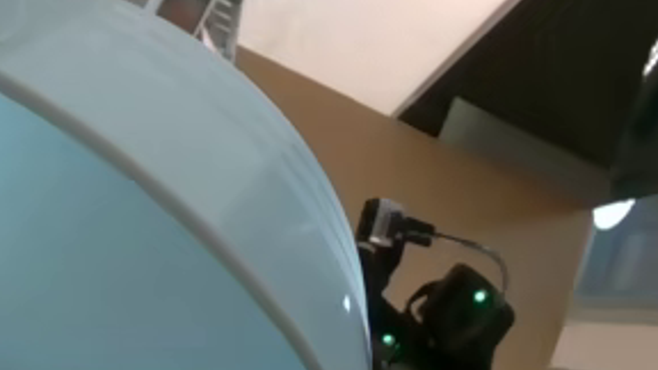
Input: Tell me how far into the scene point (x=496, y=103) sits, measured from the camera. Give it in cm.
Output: 151.0 cm
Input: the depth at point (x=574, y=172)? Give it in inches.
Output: 61.0 in
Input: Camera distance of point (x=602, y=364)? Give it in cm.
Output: 290.4 cm
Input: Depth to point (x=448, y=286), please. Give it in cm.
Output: 65.3 cm
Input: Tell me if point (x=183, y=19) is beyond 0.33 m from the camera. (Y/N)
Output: Y
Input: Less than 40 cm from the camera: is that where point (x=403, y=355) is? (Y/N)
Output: N
